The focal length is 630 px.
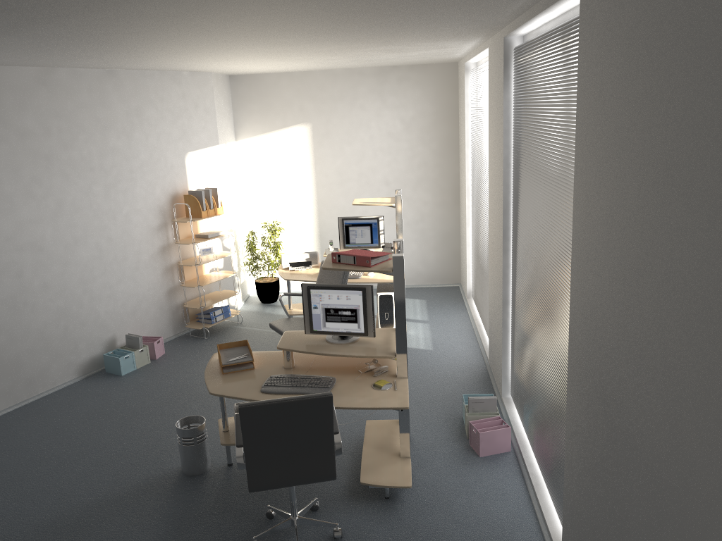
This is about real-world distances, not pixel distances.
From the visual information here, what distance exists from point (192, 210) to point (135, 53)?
92.4 inches

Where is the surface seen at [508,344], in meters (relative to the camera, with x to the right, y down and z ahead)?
(1.22, 0.61, 5.18)

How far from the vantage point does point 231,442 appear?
4.35 m

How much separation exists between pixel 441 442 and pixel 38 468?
303cm

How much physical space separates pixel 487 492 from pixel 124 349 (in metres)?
4.09

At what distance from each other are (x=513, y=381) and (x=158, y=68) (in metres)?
4.73

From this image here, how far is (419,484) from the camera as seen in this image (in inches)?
166

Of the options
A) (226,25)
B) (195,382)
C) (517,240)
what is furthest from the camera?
(195,382)

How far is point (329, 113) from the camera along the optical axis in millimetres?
8295

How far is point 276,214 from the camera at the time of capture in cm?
868

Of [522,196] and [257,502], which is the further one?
[522,196]

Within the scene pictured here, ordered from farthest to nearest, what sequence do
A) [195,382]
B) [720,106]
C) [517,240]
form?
[195,382]
[517,240]
[720,106]

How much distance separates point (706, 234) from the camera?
63.8 inches

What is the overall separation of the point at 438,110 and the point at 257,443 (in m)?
5.95

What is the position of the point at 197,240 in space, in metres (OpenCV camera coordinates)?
(-1.85, -0.34, 7.07)

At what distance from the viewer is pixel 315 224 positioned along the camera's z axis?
8.69 metres

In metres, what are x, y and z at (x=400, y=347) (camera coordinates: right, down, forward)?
(0.26, 0.51, 4.10)

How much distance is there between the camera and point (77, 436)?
16.8 feet

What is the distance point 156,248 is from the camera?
6.97 m

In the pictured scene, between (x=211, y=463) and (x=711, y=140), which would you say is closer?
(x=711, y=140)

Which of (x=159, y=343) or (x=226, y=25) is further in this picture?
(x=159, y=343)

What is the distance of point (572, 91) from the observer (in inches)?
122

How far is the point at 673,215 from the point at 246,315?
662cm
